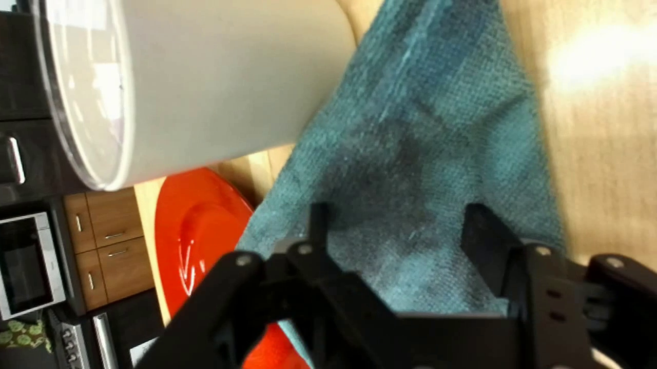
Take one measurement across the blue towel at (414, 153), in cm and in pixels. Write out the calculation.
Physical span: about 10.3 cm
Edge pixels: (329, 101), (564, 245)
Span in the image = sqrt((564 - 329)^2 + (245 - 101)^2) = 276 px
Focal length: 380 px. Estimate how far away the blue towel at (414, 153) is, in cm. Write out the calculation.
Depth = focal length * physical span / span in the image = 380 * 10.3 / 276 = 14.2 cm
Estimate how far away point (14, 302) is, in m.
2.088
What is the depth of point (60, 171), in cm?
206.7
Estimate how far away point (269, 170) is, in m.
0.273
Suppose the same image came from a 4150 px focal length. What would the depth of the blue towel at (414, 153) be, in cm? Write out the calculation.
Depth = focal length * physical span / span in the image = 4150 * 10.3 / 276 = 154.9 cm
